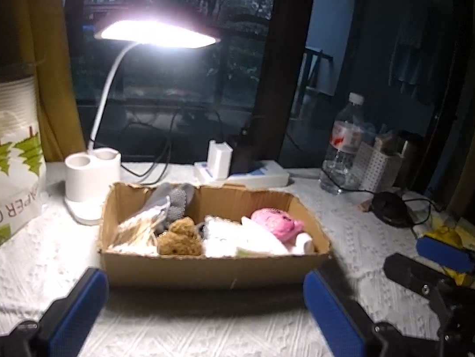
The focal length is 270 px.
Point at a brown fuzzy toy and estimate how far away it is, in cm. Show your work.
Pixel: (182, 240)
Endpoints: (158, 236), (199, 236)
Span in pixels = 199 - 158 = 41 px
Actual span: about 4.7 cm
Distance from the camera = focal length * actual span / span in pixels = 270 * 4.7 / 41 = 31.0 cm
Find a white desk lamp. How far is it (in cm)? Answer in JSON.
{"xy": [92, 171], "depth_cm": 37.0}
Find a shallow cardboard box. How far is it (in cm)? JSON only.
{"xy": [231, 202], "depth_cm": 37.9}
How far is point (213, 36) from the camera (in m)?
0.274
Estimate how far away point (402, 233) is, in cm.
44.8
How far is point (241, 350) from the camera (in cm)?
23.9
